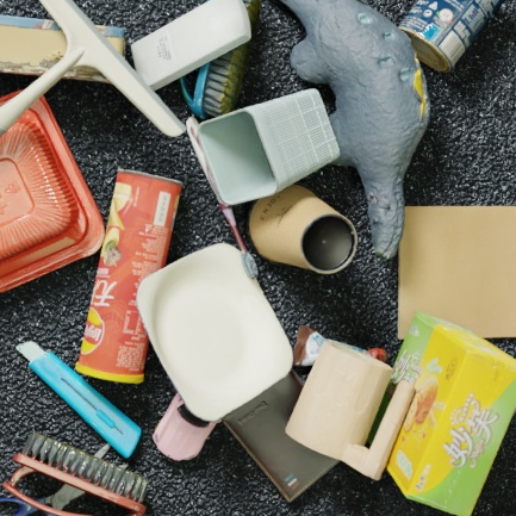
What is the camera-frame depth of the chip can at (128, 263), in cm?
113.4
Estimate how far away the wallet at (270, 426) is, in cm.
119.4
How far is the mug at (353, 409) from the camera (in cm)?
113.0
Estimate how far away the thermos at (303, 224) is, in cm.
113.5
